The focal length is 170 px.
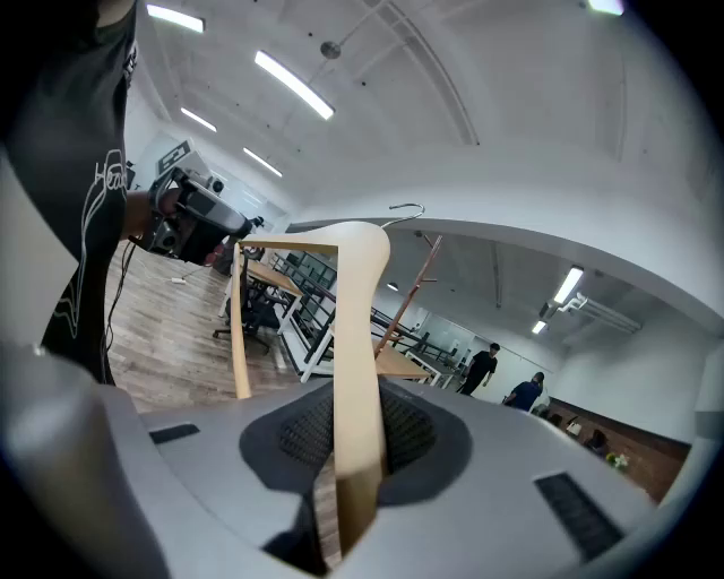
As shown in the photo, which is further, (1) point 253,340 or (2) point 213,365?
(1) point 253,340

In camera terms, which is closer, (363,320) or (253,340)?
(363,320)

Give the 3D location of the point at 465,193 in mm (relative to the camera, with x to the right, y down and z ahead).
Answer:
(990, -945, 1359)

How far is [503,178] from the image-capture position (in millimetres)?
1118

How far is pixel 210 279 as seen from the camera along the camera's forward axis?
8.643ft

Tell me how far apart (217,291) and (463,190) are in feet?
12.354

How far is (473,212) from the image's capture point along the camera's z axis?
1.229 m

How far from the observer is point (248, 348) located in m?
1.704

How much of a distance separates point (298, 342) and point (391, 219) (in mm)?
2083

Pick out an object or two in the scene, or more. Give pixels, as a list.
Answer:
- hanger (359, 340)

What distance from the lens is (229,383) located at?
1098mm

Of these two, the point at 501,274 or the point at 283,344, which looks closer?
the point at 283,344

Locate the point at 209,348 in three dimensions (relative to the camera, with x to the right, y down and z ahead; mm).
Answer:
(-1463, 541, 1285)

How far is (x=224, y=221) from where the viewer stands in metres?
0.147

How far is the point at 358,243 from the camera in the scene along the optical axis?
137 millimetres

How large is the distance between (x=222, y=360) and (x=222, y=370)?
0.146 m

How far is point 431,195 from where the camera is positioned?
165.2 centimetres

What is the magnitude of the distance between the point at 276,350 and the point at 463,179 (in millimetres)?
2989
